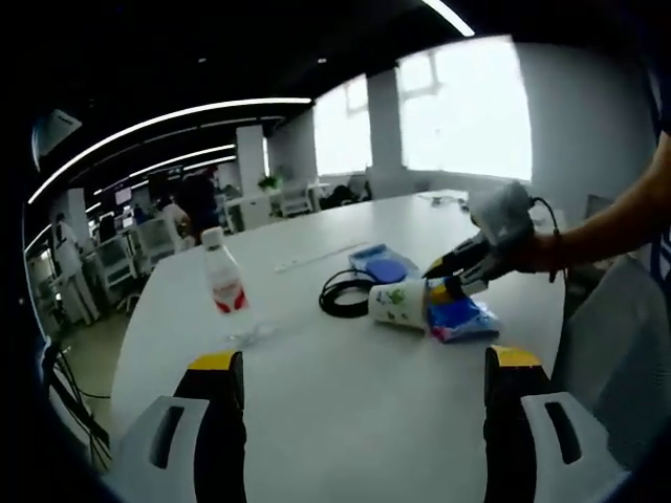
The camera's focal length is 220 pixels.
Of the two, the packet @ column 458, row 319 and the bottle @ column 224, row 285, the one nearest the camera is the bottle.
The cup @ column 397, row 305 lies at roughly 29.6 cm from the camera.
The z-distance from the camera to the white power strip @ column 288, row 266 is 55.9 cm.
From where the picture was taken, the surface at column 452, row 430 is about 15.5 cm away.
